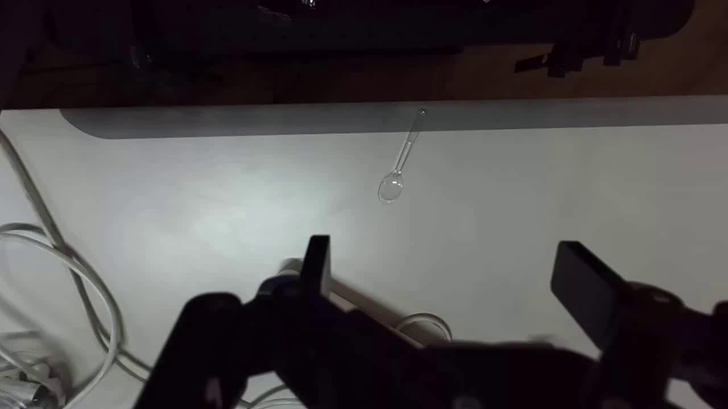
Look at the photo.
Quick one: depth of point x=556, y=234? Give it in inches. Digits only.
22
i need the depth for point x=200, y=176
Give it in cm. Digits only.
50
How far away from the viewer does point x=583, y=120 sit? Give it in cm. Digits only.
51
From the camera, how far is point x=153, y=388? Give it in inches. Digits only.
3
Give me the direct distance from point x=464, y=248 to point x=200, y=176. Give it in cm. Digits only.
34
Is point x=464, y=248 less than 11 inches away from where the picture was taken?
No.
